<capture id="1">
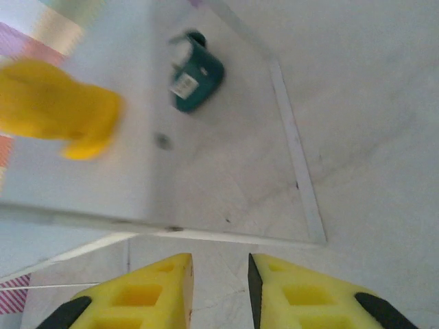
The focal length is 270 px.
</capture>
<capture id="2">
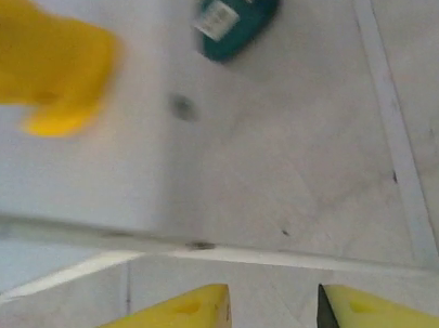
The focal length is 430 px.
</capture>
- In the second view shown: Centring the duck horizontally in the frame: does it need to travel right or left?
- right
